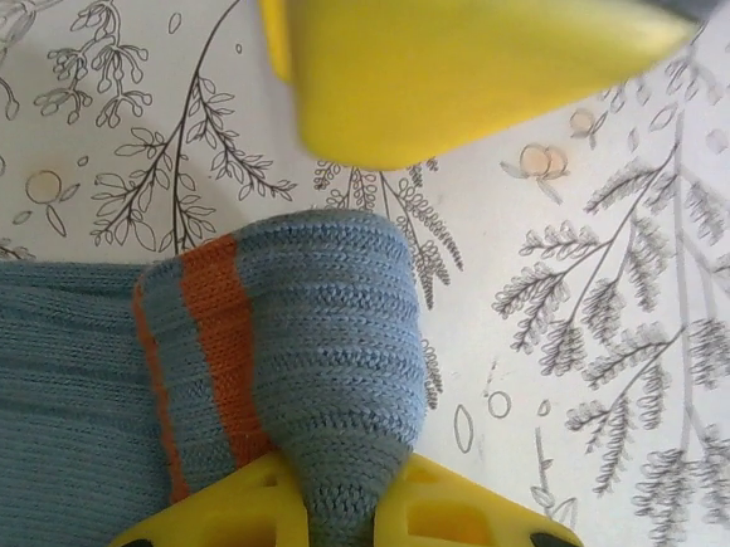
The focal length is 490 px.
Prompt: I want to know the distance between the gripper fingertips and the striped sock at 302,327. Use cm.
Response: 3.3

